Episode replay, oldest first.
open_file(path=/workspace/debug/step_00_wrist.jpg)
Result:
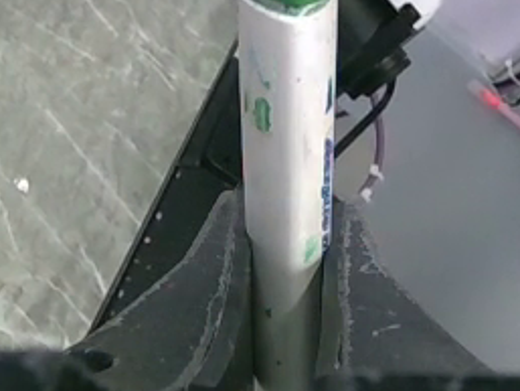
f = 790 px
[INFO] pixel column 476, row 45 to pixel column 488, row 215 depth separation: 0.144m
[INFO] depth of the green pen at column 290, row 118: 0.099m
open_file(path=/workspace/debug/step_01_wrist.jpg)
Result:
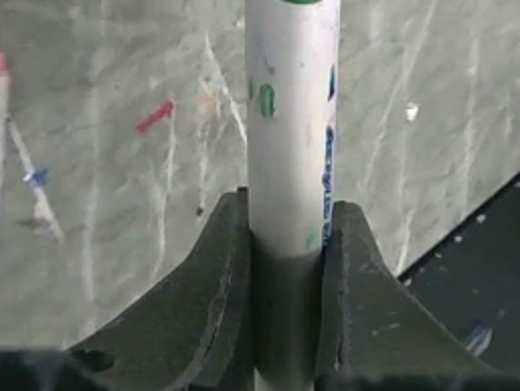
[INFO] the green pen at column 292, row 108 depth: 0.102m
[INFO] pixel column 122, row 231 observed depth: 0.282m
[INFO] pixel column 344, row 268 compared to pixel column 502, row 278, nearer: pixel column 344, row 268
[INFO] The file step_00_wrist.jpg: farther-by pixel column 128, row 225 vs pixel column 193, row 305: 0.398m
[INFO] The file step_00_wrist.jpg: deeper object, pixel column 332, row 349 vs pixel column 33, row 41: pixel column 33, row 41
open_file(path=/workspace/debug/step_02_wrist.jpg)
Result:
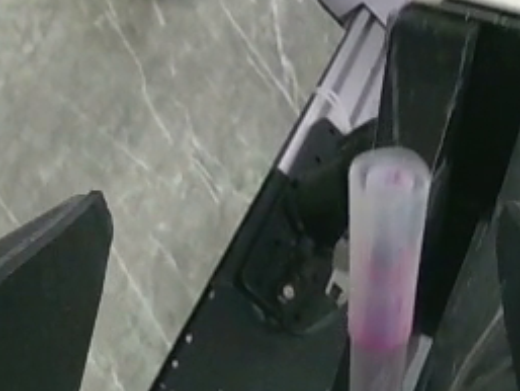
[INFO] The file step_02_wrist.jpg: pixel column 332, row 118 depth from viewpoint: 0.715m
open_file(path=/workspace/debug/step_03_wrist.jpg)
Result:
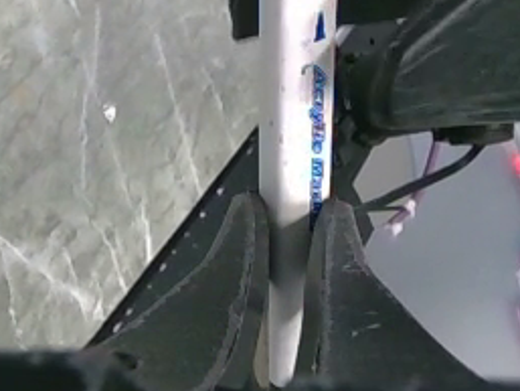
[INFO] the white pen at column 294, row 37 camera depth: 0.123m
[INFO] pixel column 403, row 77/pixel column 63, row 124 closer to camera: pixel column 403, row 77
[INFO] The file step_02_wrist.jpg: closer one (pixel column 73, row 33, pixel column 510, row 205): pixel column 510, row 205
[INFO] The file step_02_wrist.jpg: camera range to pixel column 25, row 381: 0.118m
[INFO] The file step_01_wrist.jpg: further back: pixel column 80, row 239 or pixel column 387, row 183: pixel column 387, row 183
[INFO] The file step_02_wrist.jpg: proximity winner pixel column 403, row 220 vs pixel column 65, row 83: pixel column 403, row 220
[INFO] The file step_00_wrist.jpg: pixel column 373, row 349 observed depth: 0.082m
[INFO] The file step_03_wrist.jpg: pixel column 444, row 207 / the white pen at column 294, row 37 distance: 0.577m
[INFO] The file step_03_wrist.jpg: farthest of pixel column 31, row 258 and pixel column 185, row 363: pixel column 31, row 258
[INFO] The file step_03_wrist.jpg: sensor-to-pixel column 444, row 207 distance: 0.678m
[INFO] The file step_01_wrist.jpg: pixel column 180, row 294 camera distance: 0.101m
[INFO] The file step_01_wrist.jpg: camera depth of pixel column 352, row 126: 0.343m
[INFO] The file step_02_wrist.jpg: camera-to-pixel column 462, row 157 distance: 0.205m
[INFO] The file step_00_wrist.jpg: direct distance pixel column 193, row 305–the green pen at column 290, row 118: 0.025m
